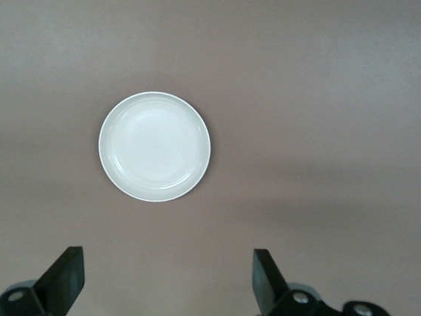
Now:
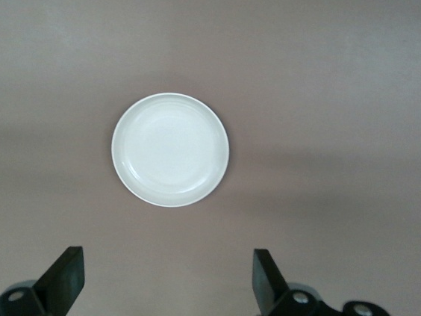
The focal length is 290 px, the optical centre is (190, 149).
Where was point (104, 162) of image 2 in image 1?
[92, 158]
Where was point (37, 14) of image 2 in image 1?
[29, 17]
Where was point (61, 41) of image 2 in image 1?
[51, 42]
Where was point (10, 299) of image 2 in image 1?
on the gripper
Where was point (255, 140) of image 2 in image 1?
[237, 137]
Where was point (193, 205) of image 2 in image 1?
[178, 200]
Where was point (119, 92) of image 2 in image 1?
[106, 91]
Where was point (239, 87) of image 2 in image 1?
[220, 87]
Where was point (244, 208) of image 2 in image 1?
[227, 204]
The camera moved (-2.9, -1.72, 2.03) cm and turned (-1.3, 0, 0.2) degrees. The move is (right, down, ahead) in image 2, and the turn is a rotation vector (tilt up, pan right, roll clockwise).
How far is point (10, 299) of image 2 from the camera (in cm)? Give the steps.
Match in image 1: it moves with the camera, so can't triangulate
Depth by eye ≈ 10.3 cm
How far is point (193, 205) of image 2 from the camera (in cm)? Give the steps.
Match in image 1: (178, 200)
Lens distortion: small
Without the rotation = (178, 200) rotated by (1.3, 0, -0.2) degrees = (178, 193)
Disparity in x = 178 - 193 = -15 px
Pixels from centre = 178 - 190 = -12 px
Depth = (focal length × move right - pixels from centre × move ahead) / disparity = (290 × (-2.9) - (-12) × 2.03) / (-15) = (-841 - (-24.36)) / (-15) = -816.64 / (-15) = 54.4 cm
